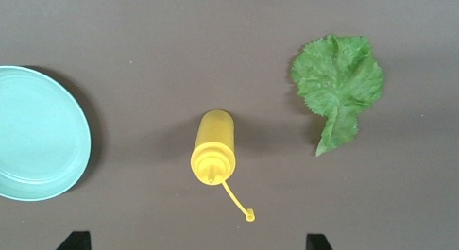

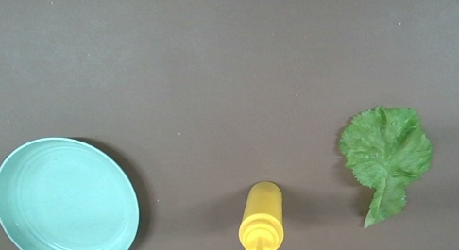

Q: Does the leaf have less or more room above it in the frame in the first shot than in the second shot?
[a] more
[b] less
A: b
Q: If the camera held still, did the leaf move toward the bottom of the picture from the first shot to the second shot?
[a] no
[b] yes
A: b
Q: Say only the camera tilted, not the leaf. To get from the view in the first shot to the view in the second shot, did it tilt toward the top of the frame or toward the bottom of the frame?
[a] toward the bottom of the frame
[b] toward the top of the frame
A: b
